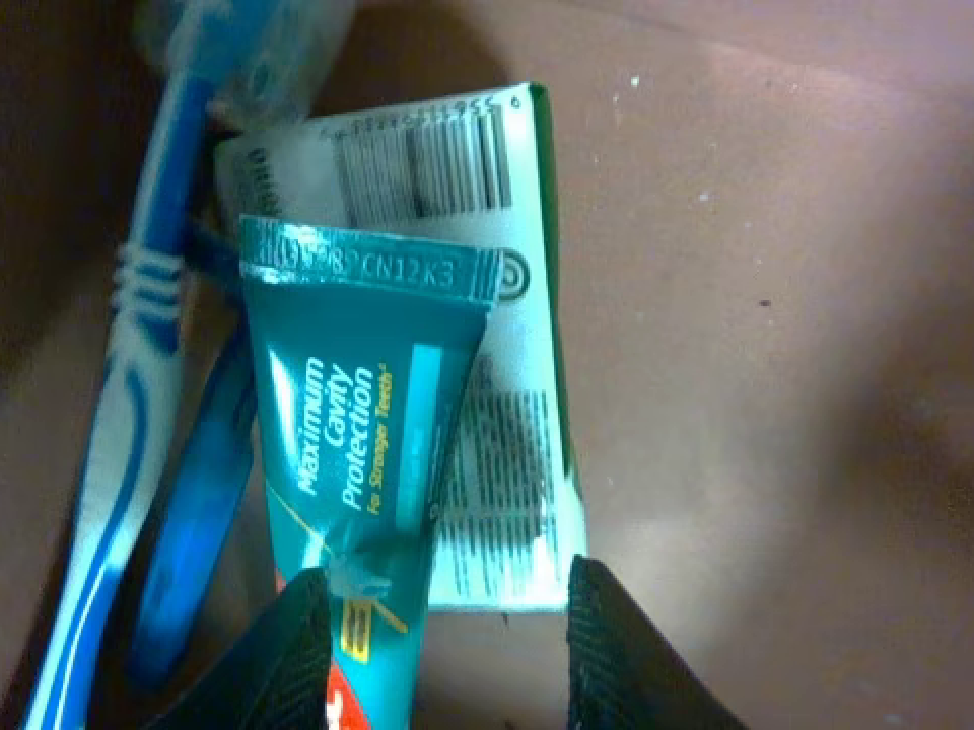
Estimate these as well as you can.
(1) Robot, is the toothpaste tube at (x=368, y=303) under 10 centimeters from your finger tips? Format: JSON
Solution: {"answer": true}
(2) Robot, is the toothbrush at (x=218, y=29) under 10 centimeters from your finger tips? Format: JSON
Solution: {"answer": true}
